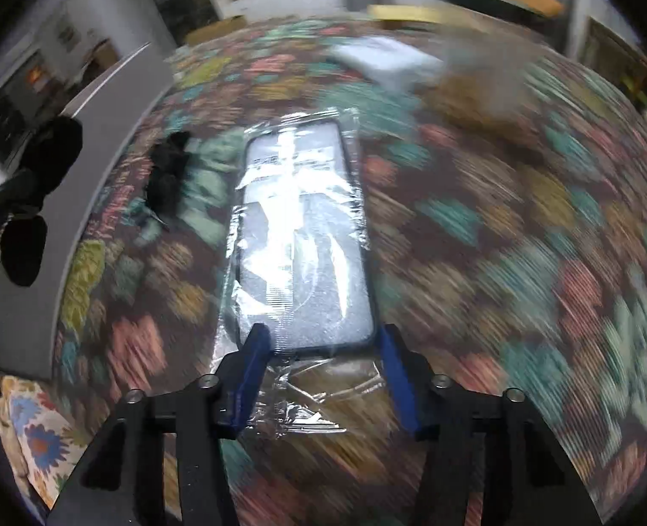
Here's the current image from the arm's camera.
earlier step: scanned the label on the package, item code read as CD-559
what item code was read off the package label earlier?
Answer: CD-559
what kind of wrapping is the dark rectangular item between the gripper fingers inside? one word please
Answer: plastic
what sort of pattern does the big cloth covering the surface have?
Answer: multicoloured leafy floral print
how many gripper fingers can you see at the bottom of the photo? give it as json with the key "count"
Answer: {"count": 2}
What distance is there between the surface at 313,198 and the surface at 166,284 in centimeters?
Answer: 11cm
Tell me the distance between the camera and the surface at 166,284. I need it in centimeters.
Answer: 15cm
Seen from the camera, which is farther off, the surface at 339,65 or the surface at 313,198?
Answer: The surface at 339,65
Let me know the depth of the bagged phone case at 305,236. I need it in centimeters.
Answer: 14cm
